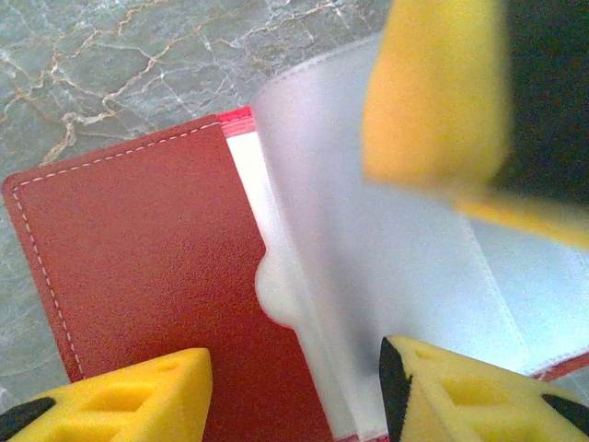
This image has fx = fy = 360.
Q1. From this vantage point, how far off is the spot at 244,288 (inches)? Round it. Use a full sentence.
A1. Along the camera's viewing axis, the spot at 244,288 is 4 in out.

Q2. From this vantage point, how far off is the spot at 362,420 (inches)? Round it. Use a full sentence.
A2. Along the camera's viewing axis, the spot at 362,420 is 4 in out.

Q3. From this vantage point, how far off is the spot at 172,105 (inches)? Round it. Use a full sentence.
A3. Along the camera's viewing axis, the spot at 172,105 is 4 in out.

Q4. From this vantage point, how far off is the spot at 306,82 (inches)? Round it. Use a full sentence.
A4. Along the camera's viewing axis, the spot at 306,82 is 4 in out.

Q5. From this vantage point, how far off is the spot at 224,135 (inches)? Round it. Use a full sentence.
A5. Along the camera's viewing axis, the spot at 224,135 is 4 in out.

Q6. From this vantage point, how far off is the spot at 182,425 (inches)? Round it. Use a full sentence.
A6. Along the camera's viewing axis, the spot at 182,425 is 3 in out.

